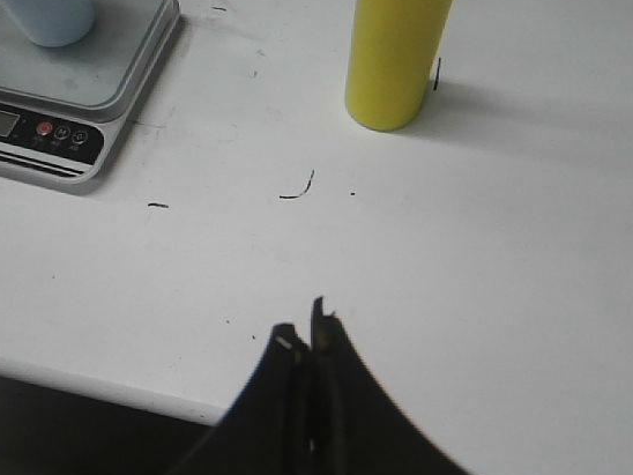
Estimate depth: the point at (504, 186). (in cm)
45
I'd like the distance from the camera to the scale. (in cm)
43
